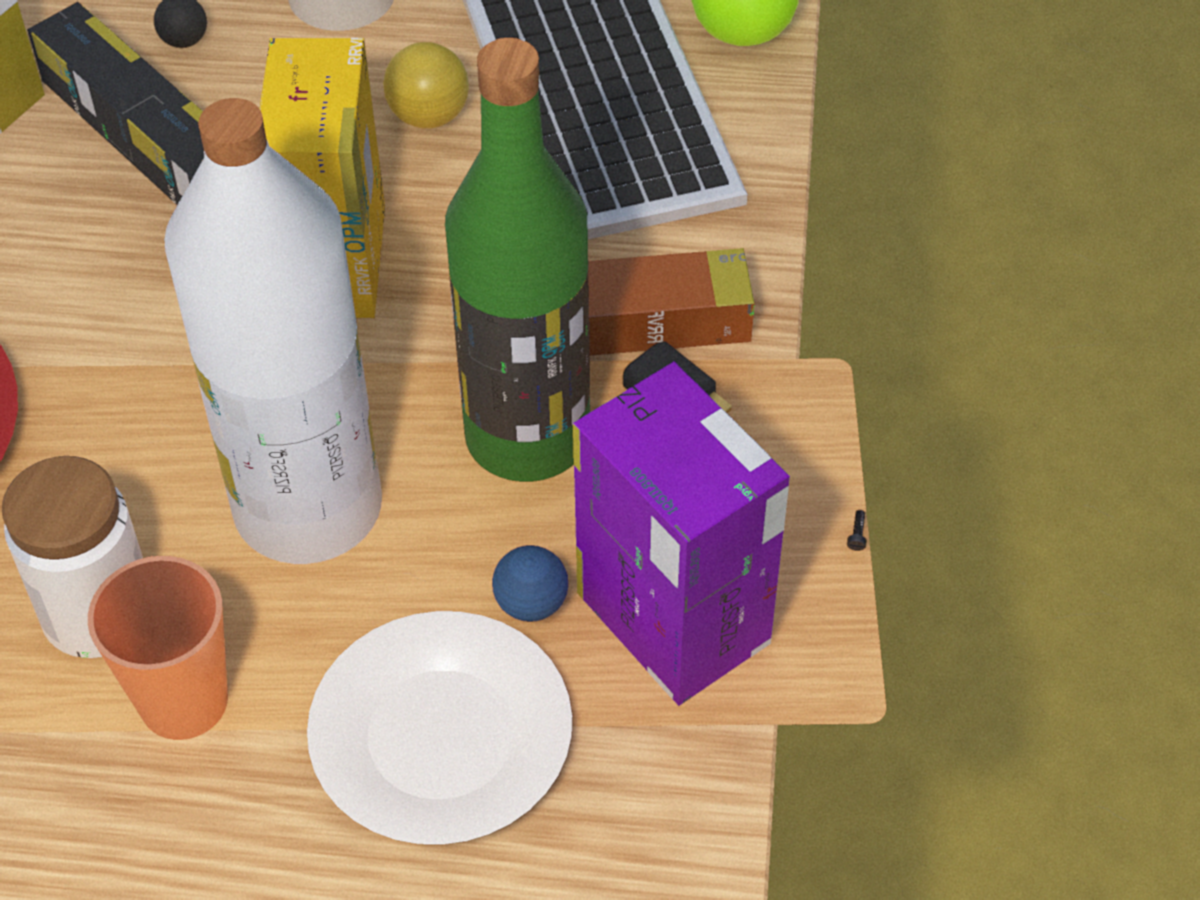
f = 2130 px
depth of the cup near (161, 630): 3.8 feet
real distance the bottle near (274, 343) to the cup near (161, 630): 0.6 feet
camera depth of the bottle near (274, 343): 3.5 feet
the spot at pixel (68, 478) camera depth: 3.7 feet
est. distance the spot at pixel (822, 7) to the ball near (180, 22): 4.6 feet
